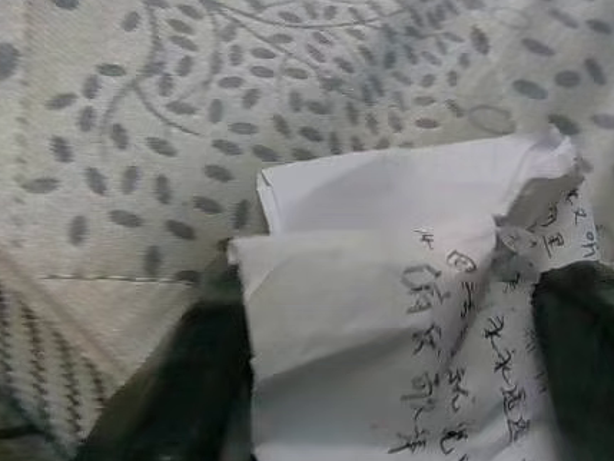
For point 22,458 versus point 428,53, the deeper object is point 428,53.
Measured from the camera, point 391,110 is 118 mm away.
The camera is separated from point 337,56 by 120 mm.
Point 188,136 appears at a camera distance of 103 mm.
